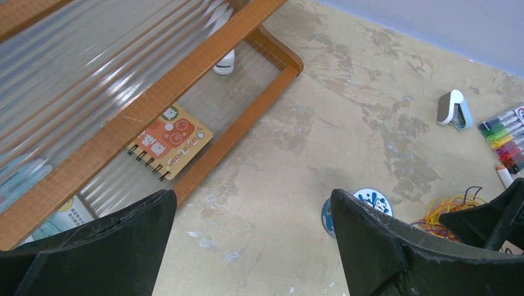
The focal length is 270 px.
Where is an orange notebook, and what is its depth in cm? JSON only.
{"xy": [170, 142], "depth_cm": 32.5}
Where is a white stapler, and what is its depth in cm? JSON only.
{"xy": [452, 110], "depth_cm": 43.9}
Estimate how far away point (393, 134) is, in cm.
43.3
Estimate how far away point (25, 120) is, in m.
0.312
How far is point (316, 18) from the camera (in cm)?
47.0
